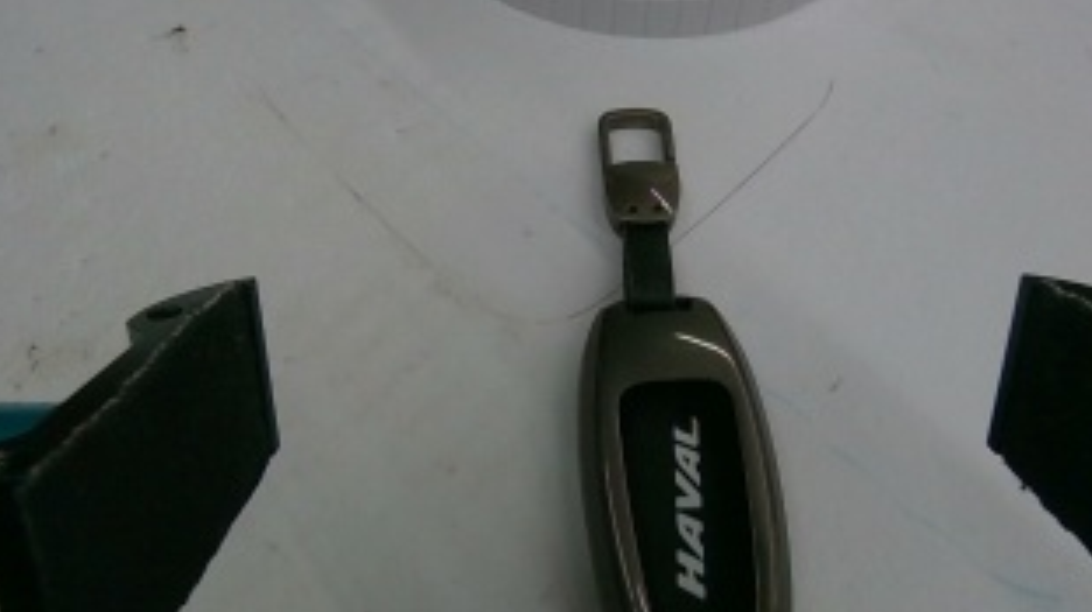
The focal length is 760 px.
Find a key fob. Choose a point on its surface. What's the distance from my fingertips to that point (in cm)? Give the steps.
Where the fingertips would meet: pixel (608, 319), depth ≈ 11.2 cm
Key fob: pixel (680, 491), depth ≈ 15.7 cm
Forward = object depth − fingertip depth = 15.7 − 11.2 = 4.5 cm
Right of the fingertips ≈ 1.8 cm
Down from the fingertips ≈ 3.8 cm
Total distance = √(forward² + right² + down²) = √(4.5² + 1.8² + 3.8²) = 6.2 cm
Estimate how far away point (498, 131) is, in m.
0.224
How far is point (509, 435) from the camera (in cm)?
17.8
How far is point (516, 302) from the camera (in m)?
0.195
